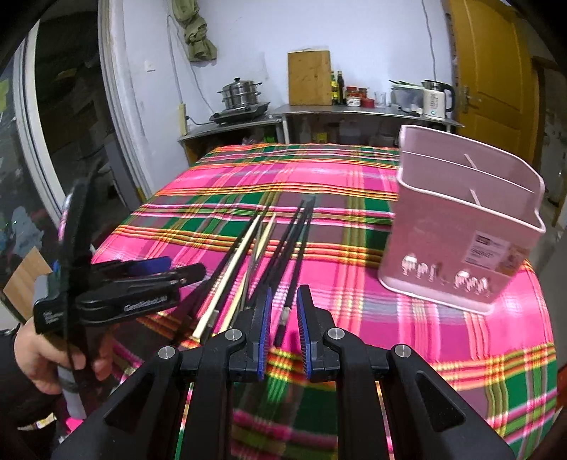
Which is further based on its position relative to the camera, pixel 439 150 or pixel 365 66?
pixel 365 66

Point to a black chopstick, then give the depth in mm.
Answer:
[299,259], 241 mm

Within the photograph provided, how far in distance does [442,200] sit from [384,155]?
0.42 meters

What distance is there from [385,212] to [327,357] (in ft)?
0.87

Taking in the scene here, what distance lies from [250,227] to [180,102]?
142.1cm

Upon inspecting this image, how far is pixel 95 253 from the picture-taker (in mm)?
315

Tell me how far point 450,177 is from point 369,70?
1560mm

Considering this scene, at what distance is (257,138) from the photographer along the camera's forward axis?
127.4 cm

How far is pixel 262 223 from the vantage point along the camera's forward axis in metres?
0.31

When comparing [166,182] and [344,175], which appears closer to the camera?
[344,175]

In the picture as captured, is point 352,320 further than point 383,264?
No

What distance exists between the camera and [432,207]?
127 millimetres

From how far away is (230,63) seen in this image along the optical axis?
127.1 centimetres

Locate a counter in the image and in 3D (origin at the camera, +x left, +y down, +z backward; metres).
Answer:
(318,109), at (-0.216, -0.750, -1.112)

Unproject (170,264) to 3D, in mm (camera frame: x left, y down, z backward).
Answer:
(137, 34, -245)

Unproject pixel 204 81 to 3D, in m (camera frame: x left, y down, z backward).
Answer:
(0.630, -1.286, -1.372)

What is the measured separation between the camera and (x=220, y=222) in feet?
1.08

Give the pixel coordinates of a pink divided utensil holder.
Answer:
(461,230)

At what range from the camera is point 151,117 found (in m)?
1.02

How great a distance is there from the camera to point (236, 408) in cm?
12.7
